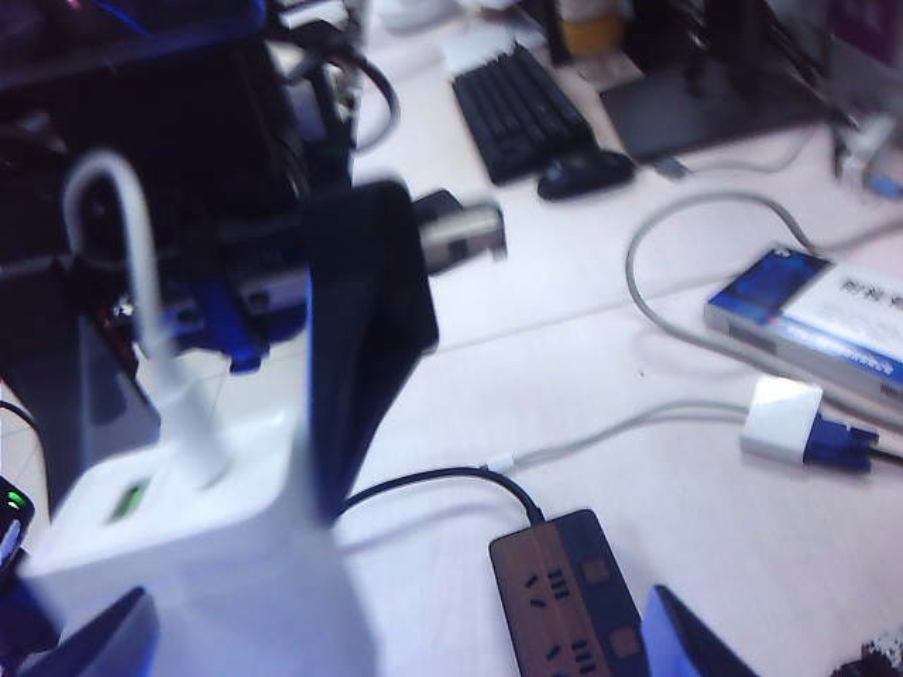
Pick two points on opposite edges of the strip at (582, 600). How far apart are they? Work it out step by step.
Real span ≈ 6.9 cm
Edges: (506, 621), (626, 589)
Span in the image = √((626 - 506)² + (621 - 589)²) = 124 px
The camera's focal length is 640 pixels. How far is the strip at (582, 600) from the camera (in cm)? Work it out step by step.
Depth = focal length × real span / span in the image = 640 × 6.9 / 124 = 35.6 cm
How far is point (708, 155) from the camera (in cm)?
73.2
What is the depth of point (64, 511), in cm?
11.9
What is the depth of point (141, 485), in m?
0.12
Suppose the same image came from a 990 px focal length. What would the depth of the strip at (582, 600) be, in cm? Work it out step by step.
Depth = focal length × real span / span in the image = 990 × 6.9 / 124 = 55.1 cm
